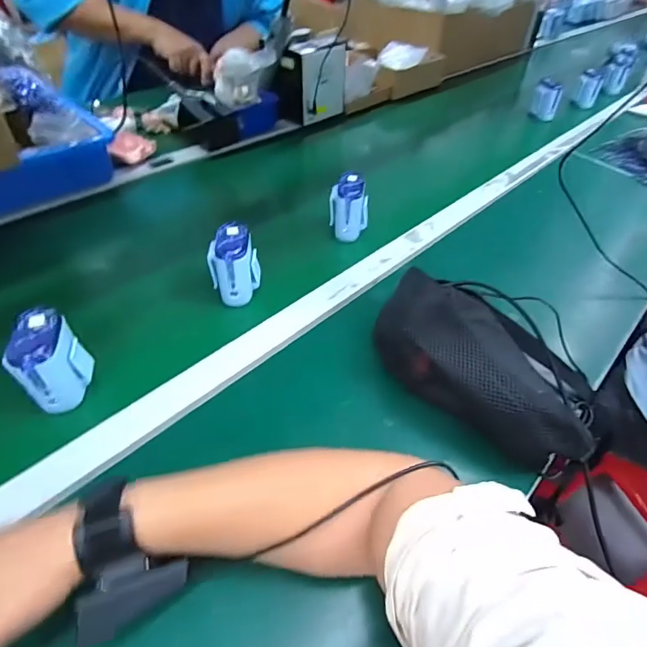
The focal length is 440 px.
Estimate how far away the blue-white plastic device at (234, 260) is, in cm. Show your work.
Endpoints: (223, 224), (244, 305)
Real span ≈ 10.5 cm
Span in the image = sqrt((244 - 223)^2 + (305 - 224)^2) = 84 px
Distance = focal length * real span / span in the image = 440 * 10.5 / 84 = 55.0 cm
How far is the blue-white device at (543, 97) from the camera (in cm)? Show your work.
Endpoints: (552, 79), (538, 121)
Real span ≈ 11.0 cm
Span in the image = sqrt((552 - 538)^2 + (121 - 79)^2) = 44 px
Distance = focal length * real span / span in the image = 440 * 11.0 / 44 = 110.0 cm
